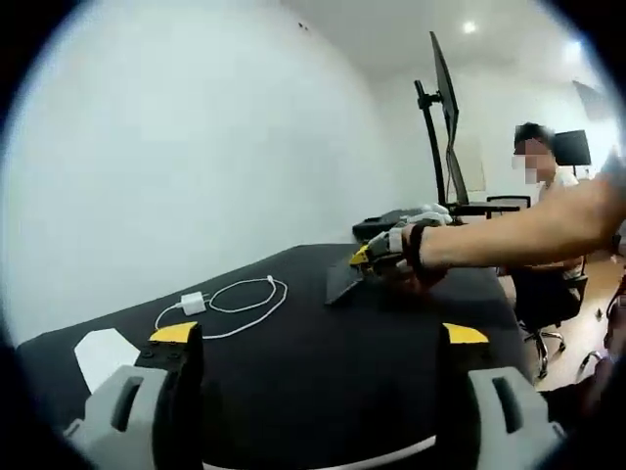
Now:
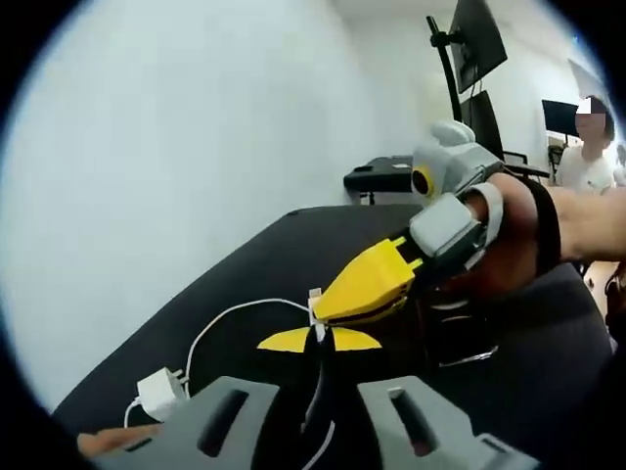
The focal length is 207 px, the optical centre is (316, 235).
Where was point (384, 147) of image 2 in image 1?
[403, 198]
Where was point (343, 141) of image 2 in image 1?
[354, 195]
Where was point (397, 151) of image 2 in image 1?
[413, 204]
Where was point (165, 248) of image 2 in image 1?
[212, 248]
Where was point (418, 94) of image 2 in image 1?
[430, 149]
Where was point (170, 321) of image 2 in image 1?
[205, 286]
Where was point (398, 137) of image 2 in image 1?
[413, 191]
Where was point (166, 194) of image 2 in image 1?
[217, 217]
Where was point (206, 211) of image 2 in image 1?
[240, 233]
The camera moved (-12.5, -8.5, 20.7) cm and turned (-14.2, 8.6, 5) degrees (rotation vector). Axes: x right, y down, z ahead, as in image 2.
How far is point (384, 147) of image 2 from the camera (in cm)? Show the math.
Match in image 1: (403, 198)
Lens distortion: too large to triangulate
Estimated depth ≈ 176.9 cm
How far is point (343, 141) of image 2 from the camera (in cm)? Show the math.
Match in image 1: (354, 195)
Lens distortion: too large to triangulate
Estimated depth ≈ 101.3 cm
